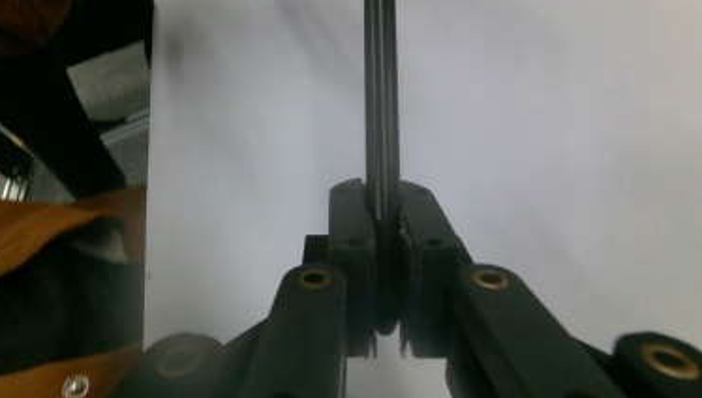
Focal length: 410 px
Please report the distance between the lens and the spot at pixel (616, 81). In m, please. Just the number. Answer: 0.213
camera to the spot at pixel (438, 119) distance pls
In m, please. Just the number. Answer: 0.222
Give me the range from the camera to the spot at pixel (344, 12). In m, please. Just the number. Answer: 0.295
